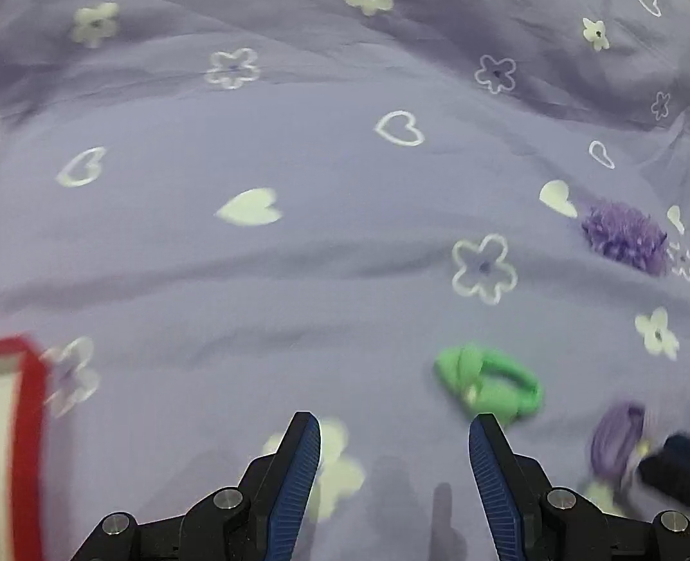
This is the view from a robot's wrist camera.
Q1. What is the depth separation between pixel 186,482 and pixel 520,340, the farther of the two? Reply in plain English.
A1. I'd say 5.5 cm.

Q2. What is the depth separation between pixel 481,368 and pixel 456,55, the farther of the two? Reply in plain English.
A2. I'd say 15.8 cm.

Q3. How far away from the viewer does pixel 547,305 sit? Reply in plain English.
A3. About 21.8 cm from the camera.

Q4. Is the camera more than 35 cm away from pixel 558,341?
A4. no

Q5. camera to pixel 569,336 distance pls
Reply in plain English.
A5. 20.6 cm from the camera.

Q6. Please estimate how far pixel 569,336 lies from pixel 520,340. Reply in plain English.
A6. I get 3.6 cm.

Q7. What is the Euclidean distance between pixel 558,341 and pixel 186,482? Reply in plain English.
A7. ~20.8 cm

